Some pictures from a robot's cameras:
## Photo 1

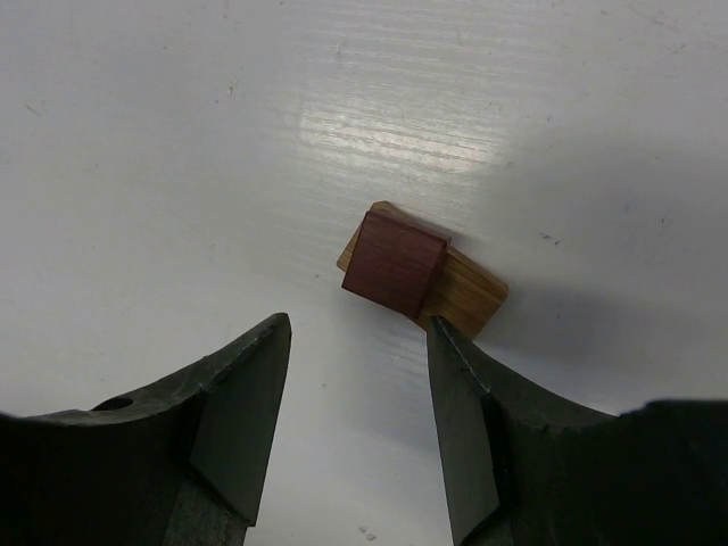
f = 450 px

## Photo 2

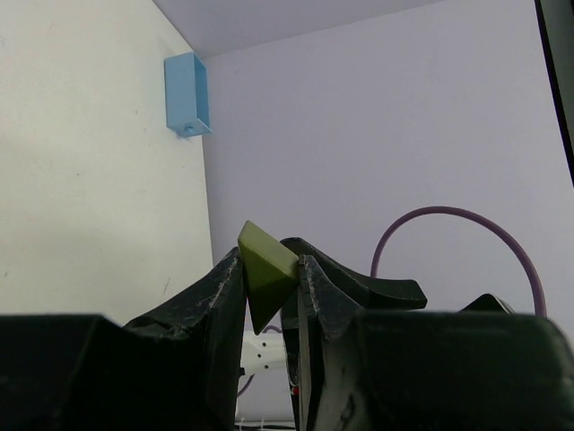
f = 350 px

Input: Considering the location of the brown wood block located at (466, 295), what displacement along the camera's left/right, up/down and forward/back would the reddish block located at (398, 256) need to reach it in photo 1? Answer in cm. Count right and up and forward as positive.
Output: +2.5, -1.4, +1.1
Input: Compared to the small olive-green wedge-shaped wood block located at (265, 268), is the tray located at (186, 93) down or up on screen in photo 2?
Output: up
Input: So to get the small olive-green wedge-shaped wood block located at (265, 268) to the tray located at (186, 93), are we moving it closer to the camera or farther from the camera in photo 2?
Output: farther
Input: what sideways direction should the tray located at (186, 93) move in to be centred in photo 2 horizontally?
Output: right
